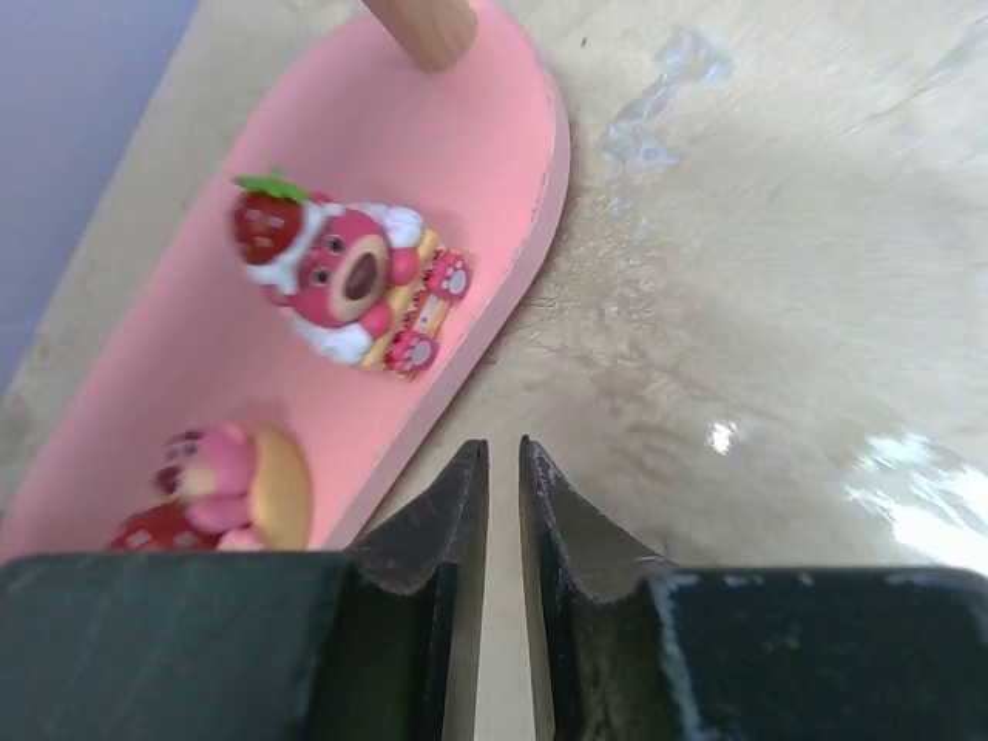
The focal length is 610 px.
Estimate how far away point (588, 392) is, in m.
0.209
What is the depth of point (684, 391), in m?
0.194
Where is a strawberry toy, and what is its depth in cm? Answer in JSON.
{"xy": [275, 216], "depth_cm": 15.8}
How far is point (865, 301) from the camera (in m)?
0.176
